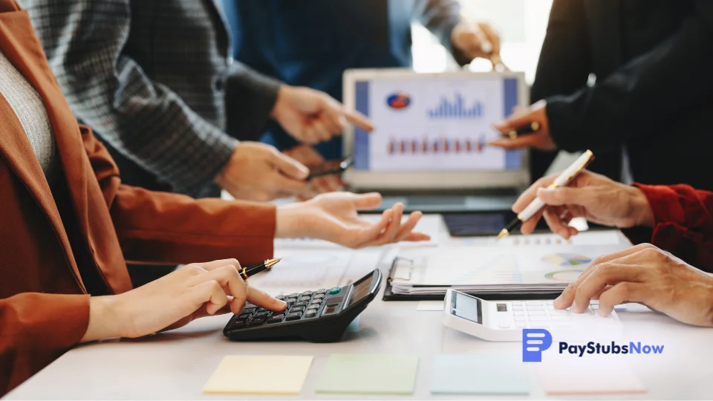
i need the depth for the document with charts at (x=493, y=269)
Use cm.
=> Roughly 114.5 cm.
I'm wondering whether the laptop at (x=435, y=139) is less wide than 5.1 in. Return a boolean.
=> false
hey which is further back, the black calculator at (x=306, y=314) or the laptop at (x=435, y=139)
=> The more distant is the laptop.
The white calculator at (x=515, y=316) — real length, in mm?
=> Looks like 160 mm.
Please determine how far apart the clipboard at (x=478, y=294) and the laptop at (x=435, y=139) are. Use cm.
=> The distance is about 71.6 cm.
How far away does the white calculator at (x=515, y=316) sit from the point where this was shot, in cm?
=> Looks like 96.1 cm.
